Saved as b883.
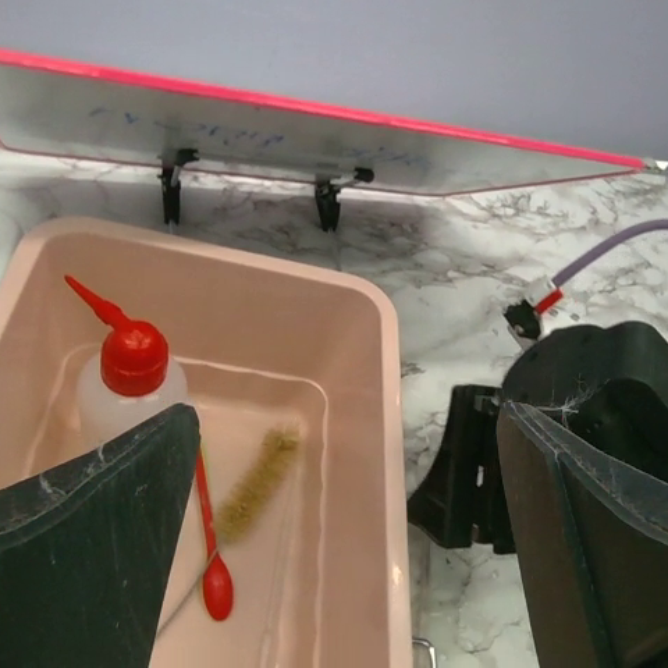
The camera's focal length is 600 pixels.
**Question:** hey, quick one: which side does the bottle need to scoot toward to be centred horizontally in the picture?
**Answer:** Right

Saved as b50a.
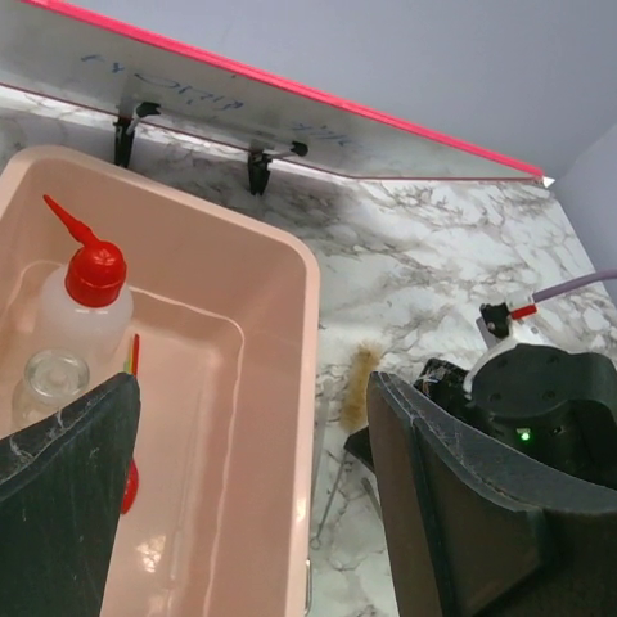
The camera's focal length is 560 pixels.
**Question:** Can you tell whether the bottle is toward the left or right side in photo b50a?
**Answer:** Left

